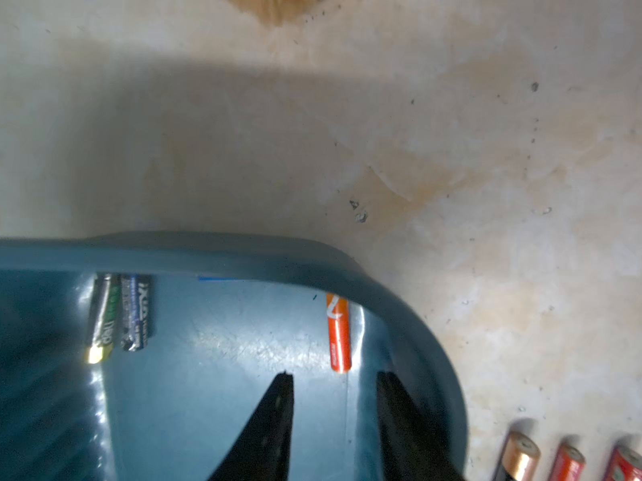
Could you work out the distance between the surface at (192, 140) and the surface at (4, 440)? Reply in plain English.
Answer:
It's about 0.129 metres.
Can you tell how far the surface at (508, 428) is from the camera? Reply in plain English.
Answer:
That's 0.150 metres.
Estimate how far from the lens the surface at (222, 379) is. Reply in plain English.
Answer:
It's 0.135 metres away.
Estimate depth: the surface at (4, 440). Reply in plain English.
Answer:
About 0.105 metres from the camera.
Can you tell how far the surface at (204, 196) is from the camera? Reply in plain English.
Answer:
Somewhere near 0.118 metres.
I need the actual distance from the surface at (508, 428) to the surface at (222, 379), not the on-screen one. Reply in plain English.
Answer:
Estimated: 0.157 metres.
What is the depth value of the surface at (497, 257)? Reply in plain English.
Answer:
The depth is 0.129 metres.
